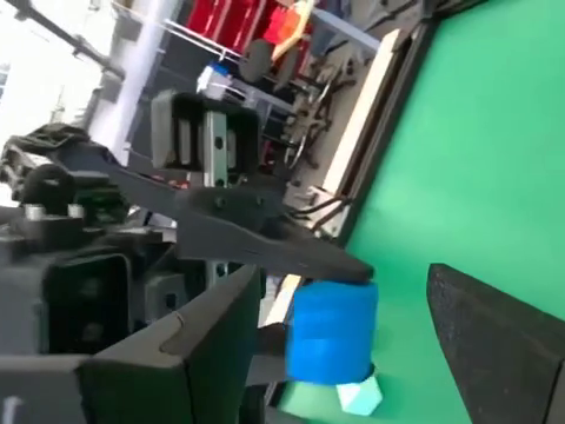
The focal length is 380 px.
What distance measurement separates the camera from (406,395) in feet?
1.085

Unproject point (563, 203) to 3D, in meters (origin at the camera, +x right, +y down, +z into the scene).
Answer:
(0.196, -0.006, 0.253)

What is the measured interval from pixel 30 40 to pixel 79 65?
486 mm

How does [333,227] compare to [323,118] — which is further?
[323,118]

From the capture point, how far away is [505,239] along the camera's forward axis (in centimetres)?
28.7

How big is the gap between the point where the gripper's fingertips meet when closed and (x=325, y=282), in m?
0.027

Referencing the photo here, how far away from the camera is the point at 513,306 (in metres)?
0.074

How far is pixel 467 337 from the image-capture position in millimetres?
81

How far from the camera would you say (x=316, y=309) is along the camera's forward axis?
0.121 meters

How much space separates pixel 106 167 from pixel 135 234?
0.360 meters

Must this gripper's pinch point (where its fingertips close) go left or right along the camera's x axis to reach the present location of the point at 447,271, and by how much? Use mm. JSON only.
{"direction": "right", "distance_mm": 26}

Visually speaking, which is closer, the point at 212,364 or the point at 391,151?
the point at 212,364

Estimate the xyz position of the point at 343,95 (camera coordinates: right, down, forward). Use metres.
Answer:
(0.512, -0.969, 3.168)

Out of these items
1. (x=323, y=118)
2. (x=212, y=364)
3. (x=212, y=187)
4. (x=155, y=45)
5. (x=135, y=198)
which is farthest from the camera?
(x=155, y=45)

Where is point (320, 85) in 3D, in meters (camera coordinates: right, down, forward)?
(0.347, -1.131, 3.397)

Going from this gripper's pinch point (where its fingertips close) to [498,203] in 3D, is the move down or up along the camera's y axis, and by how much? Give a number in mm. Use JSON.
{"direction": "up", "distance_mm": 26}

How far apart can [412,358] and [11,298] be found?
0.309 metres

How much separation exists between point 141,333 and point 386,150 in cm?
49.0

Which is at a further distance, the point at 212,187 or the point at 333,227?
the point at 333,227

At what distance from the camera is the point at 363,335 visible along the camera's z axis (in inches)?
4.90

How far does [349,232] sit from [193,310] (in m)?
0.468

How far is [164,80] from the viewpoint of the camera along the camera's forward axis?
12.287ft

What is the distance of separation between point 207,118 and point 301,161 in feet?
10.992

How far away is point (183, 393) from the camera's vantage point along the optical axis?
5.7 centimetres

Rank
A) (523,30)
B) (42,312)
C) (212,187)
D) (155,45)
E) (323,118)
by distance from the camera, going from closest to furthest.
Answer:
(42,312) → (212,187) → (523,30) → (323,118) → (155,45)

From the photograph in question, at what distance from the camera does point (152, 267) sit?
7.03 inches

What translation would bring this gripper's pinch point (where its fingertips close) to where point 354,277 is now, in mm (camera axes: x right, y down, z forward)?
(8, 4, 22)
